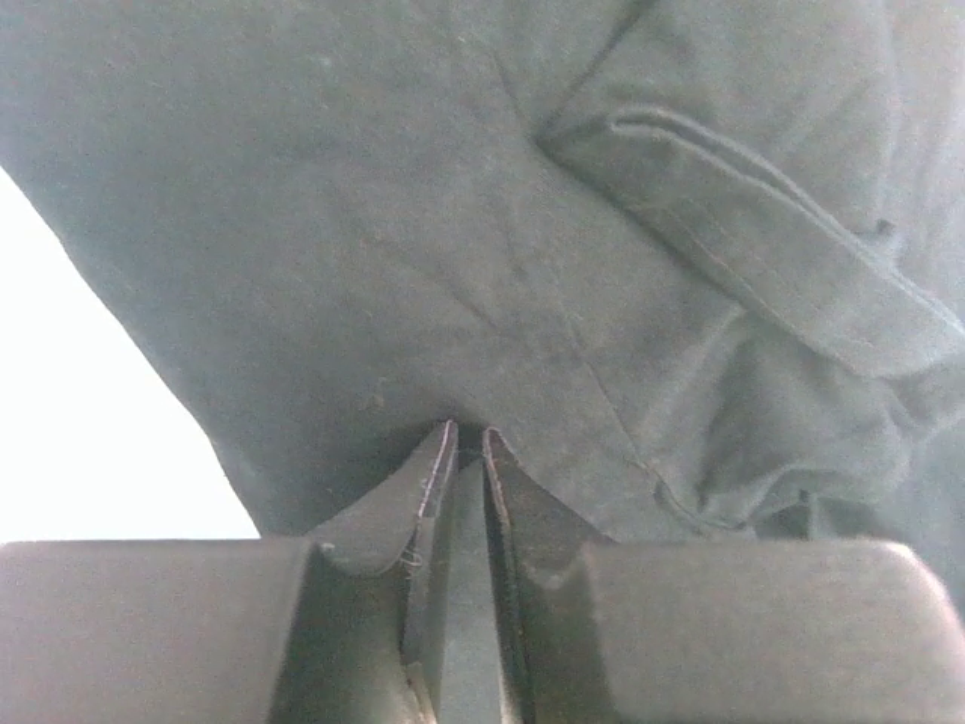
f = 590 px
Question: Tell me the distance from the camera to the black cloth at (454, 255). (Unit: inches) No need to be exact. Spell it out.
Answer: Five inches.

